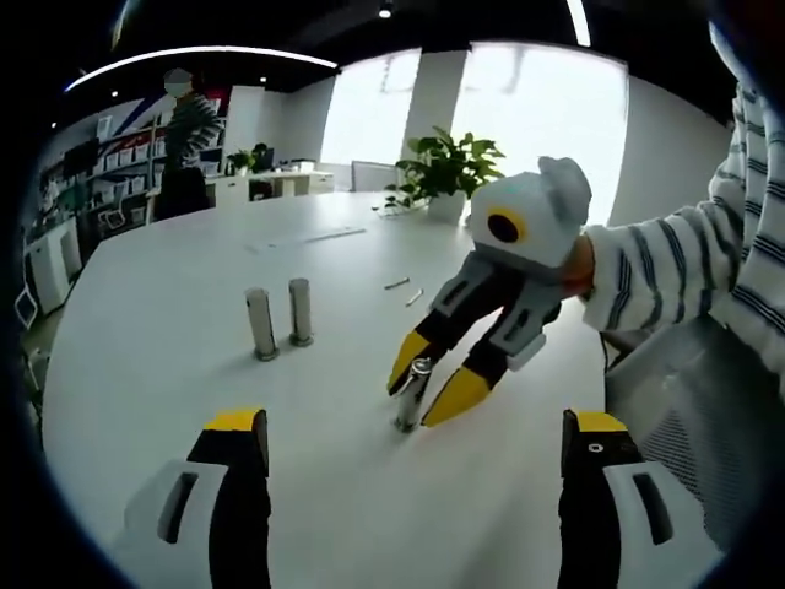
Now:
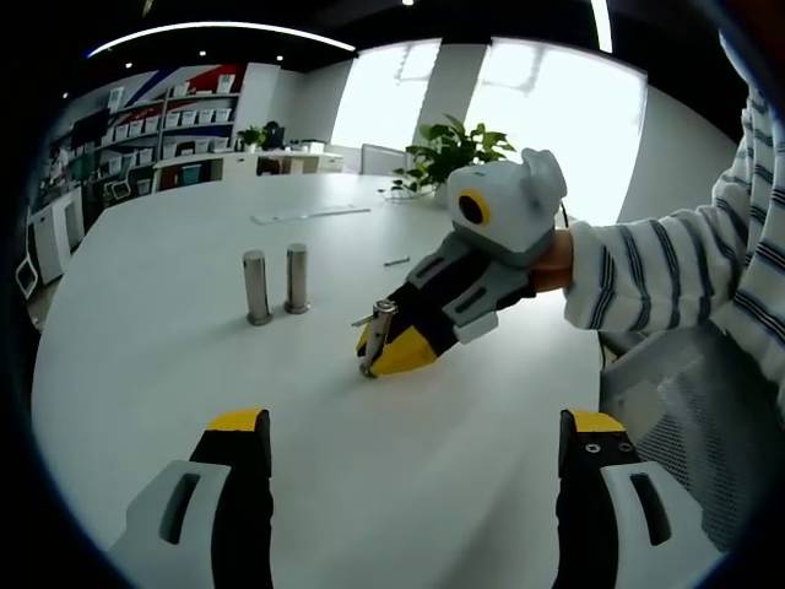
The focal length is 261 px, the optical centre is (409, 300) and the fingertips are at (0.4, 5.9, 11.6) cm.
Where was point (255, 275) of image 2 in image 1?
[259, 313]
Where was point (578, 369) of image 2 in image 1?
[580, 369]
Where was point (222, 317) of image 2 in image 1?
[228, 353]
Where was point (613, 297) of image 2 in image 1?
[629, 298]
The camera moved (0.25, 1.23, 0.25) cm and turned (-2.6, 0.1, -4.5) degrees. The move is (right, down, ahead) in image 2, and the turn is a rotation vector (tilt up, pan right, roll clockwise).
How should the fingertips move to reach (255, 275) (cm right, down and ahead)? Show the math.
Match in image 1: (259, 313)
Lens distortion: too large to triangulate
Depth ≈ 18.5 cm
Right of the camera ≈ -12.6 cm
Down from the camera ≈ -2.0 cm
From the fingertips = (right, down, depth) − fingertips = (-12.6, -2.0, 18.5) − (0.4, 5.9, 11.6) = (-13.0, -7.9, 6.9) cm
Between the fingers? no
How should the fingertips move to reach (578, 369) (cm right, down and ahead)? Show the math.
Match in image 1: (580, 369)
Lens distortion: too large to triangulate
Depth ≈ 26.3 cm
Right of the camera ≈ 20.6 cm
Down from the camera ≈ 8.4 cm
From the fingertips = (right, down, depth) − fingertips = (20.6, 8.4, 26.3) − (0.4, 5.9, 11.6) = (20.2, 2.5, 14.7) cm
Between the fingers? no
